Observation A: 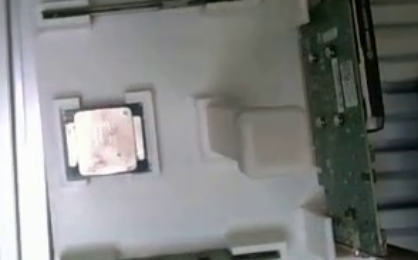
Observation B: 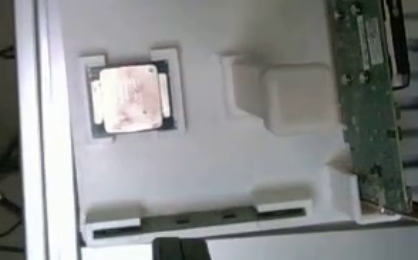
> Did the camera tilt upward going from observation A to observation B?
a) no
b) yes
a) no
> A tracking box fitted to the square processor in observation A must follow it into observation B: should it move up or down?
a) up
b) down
a) up
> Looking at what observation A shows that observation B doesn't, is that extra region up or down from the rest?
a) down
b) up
b) up
